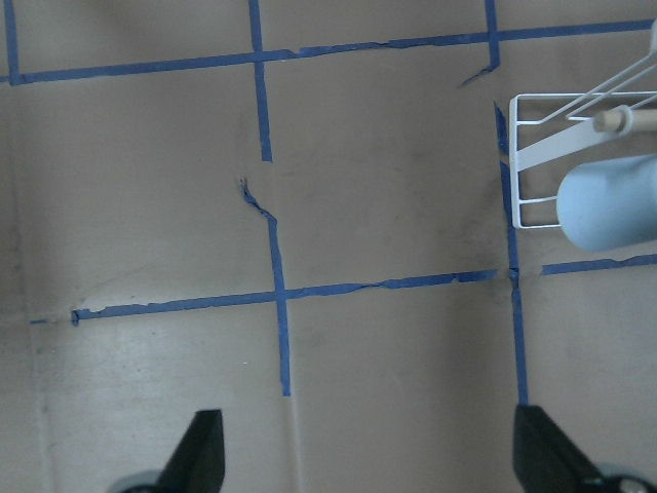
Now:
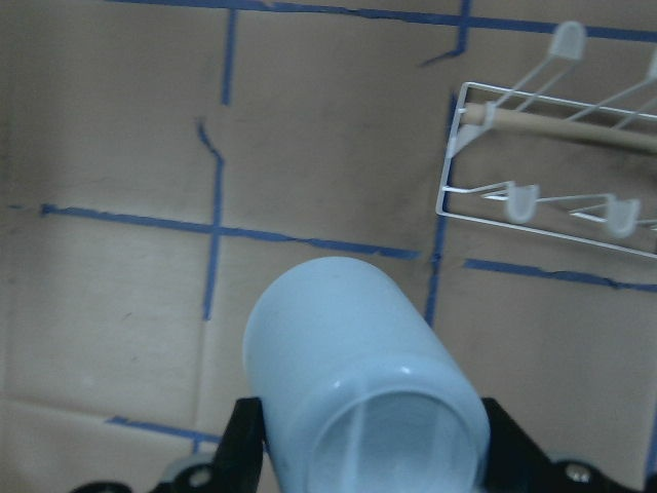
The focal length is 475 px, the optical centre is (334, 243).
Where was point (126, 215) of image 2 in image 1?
[174, 301]
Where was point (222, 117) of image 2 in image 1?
[264, 175]
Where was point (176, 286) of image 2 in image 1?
[246, 366]
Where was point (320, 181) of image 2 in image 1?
[383, 220]
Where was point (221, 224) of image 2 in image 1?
[284, 288]
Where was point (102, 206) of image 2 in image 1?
[144, 298]
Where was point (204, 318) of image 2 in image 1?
[284, 395]
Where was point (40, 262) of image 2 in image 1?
[79, 377]
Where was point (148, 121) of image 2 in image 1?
[181, 194]
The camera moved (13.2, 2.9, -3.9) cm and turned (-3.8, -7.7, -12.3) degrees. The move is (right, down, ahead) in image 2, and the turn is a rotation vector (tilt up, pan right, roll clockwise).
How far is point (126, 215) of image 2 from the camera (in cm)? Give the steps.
In image 1: (174, 301)
Lens distortion: small
With the camera's turn undone = (174, 301) rotated by (3.8, 7.7, 12.3) degrees = (237, 241)
Disparity in x = 237 - 126 = 111 px
Pixels from centre = 237 - 334 = -97 px
Depth = (focal length * move right - pixels from centre * move ahead) / disparity = (475 * 13.2 - (-97) * (-3.9)) / 111 = (6270 - 378.3) / 111 = 5891.7 / 111 = 53.1 cm
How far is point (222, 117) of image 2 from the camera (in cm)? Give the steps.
In image 1: (264, 175)
Lens distortion: small
With the camera's turn undone = (264, 175) rotated by (3.8, 7.7, 12.3) degrees = (347, 137)
Disparity in x = 347 - 222 = 125 px
Pixels from centre = 347 - 334 = 13 px
Depth = (focal length * move right - pixels from centre * move ahead) / disparity = (475 * 13.2 - 13 * (-3.9)) / 125 = (6270 - (-50.7)) / 125 = 6320.7 / 125 = 50.6 cm
